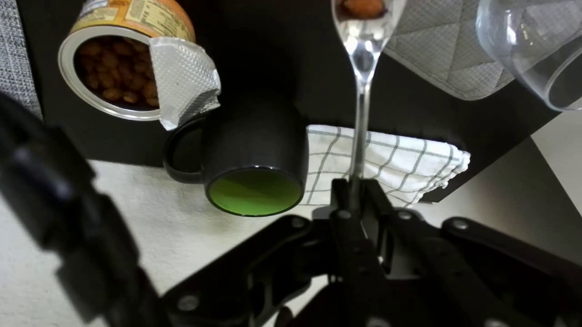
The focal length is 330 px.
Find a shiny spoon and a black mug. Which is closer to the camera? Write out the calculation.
Shiny spoon: at (361, 104), depth ~ 16.0 cm
Black mug: at (256, 131), depth ~ 28.0 cm
Depths: 16.0 < 28.0
Closer: shiny spoon
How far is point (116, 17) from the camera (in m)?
0.216
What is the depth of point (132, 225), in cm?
39.5
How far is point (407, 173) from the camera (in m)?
0.438
